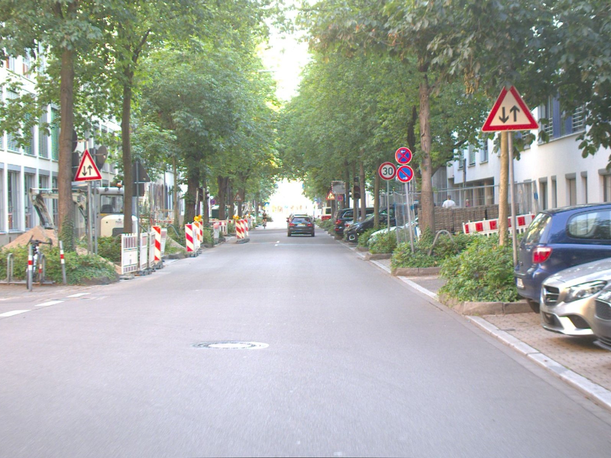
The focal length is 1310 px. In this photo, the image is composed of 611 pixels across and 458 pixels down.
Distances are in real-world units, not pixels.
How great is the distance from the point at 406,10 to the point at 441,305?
15.5 ft

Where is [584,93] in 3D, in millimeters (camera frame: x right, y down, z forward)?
(4636, -2238, 21788)

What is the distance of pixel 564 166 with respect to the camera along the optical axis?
45.7m

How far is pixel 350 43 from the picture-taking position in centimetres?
2074

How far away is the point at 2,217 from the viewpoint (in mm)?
47722

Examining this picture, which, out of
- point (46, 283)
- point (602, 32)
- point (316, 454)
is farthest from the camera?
point (46, 283)

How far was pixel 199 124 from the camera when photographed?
176 ft

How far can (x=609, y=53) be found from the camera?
1792 cm

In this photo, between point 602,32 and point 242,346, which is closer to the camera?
point 242,346

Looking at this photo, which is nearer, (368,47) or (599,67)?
(599,67)

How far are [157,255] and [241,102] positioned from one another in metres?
20.0

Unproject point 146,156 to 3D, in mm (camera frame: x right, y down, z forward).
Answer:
(-5715, -2603, 47061)

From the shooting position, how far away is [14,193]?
1987 inches

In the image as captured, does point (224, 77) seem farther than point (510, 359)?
Yes

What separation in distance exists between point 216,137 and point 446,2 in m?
41.5

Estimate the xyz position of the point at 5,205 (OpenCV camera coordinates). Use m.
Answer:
(-11.24, -0.87, 48.86)

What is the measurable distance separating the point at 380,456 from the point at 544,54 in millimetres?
13230

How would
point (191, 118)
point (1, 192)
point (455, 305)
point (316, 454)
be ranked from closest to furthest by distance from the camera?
point (316, 454)
point (455, 305)
point (1, 192)
point (191, 118)

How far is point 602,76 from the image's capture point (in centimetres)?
1789

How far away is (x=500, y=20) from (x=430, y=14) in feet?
5.06

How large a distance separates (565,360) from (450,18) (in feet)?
22.6

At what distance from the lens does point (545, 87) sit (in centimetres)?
1901

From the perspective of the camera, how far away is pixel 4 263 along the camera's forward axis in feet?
97.0
